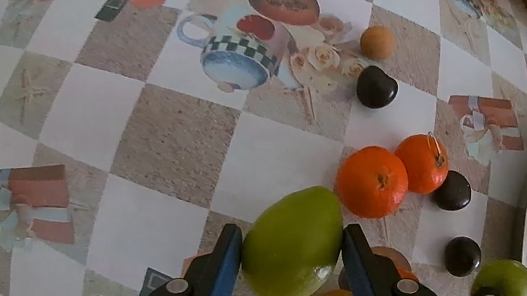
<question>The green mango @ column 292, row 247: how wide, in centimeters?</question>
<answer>roughly 4.7 centimeters</answer>
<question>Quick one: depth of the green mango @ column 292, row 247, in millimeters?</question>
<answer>I'd estimate 104 millimeters.</answer>
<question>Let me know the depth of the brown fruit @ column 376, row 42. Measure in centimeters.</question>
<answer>About 18.2 centimeters.</answer>
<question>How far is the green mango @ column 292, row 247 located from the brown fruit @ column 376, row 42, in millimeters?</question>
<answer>Just about 148 millimeters.</answer>
